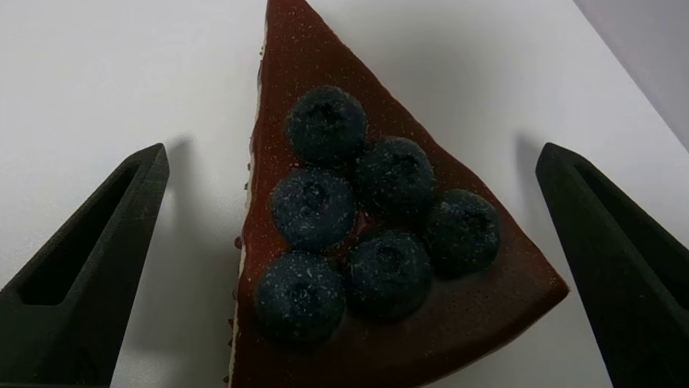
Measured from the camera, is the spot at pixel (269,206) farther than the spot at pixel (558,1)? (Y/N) N
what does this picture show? a wedge-shaped slice of what looks like chocolate cake or tart, topped with dark blueberries, sits on a white surface between two black gripper fingers.
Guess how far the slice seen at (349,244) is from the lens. 10.0 cm
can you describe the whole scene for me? a triangular slice of brown, chocolate-looking cake lies on a plain white surface, with six blueberries clustered on top. two black gripper fingers come in from the left and right edges, one on each side of the slice. there's a greyish area in the top right corner, past the edge of the white surface.
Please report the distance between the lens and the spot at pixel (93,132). 14.6 cm
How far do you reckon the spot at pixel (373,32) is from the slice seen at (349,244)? 10.3 cm
